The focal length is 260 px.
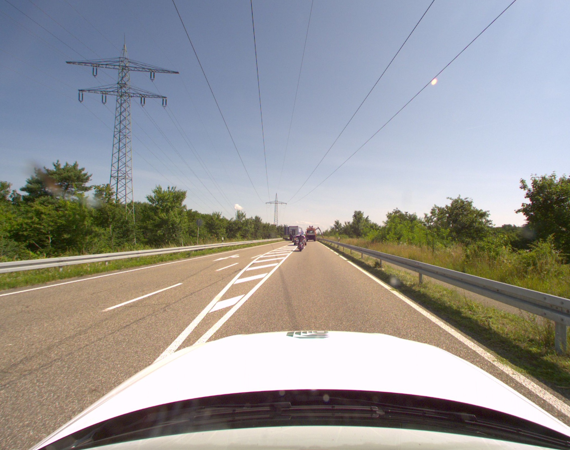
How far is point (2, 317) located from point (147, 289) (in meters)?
2.72

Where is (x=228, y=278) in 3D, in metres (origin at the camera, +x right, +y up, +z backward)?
(-1.98, -1.90, -9.35)

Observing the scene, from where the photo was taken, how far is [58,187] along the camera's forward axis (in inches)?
1468

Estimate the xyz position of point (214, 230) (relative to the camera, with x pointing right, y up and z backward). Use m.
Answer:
(-11.34, -0.92, -43.00)

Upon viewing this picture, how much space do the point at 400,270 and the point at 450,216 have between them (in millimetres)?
17795

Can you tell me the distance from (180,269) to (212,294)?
5868 mm

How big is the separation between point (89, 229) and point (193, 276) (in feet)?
52.5

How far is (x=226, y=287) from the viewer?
7.63 metres

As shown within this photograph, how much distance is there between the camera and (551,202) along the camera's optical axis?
49.8 feet

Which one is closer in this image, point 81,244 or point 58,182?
point 81,244

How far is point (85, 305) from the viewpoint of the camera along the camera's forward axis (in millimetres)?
6041

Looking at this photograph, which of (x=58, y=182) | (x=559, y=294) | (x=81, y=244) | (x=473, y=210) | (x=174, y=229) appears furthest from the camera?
(x=58, y=182)

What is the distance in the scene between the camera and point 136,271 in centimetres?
1143

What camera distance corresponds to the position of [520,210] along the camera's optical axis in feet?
58.0

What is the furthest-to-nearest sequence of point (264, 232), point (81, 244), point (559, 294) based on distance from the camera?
point (264, 232), point (81, 244), point (559, 294)

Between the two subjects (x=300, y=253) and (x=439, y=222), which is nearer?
(x=300, y=253)

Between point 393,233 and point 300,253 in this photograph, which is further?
point 393,233

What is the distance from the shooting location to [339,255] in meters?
18.2

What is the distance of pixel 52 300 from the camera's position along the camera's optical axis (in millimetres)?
6522

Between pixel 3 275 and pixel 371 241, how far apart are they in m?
26.1

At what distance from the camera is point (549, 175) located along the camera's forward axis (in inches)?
631

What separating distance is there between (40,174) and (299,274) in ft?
150

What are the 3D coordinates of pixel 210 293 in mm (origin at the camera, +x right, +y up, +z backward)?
(-1927, -1794, -6841)
